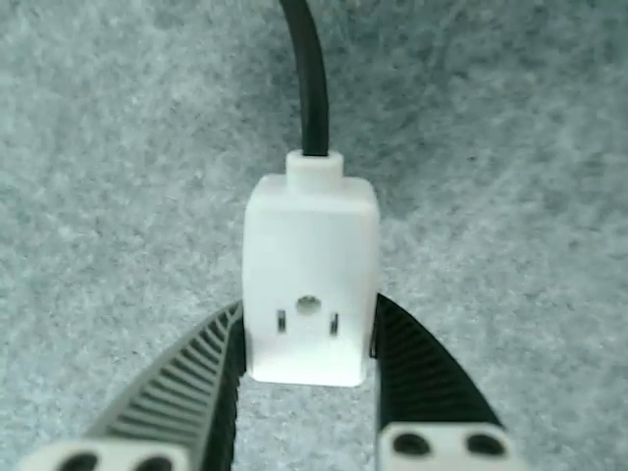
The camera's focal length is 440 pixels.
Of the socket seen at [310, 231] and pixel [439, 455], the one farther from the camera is the socket seen at [310, 231].
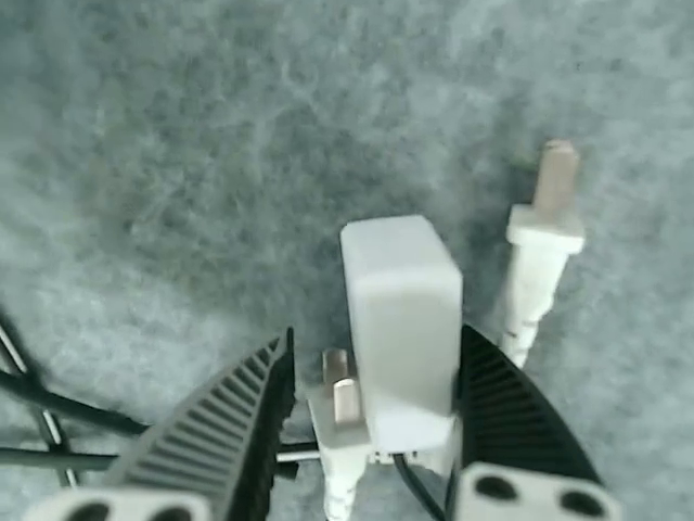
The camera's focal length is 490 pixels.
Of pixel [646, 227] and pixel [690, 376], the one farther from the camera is pixel [690, 376].
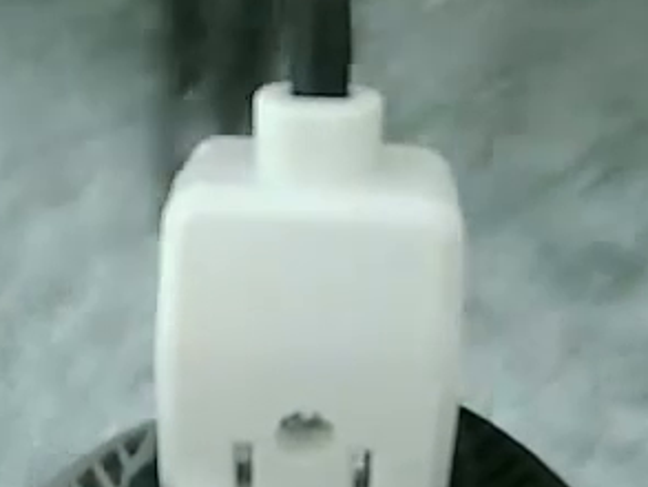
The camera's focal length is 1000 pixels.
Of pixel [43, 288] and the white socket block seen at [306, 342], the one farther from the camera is pixel [43, 288].
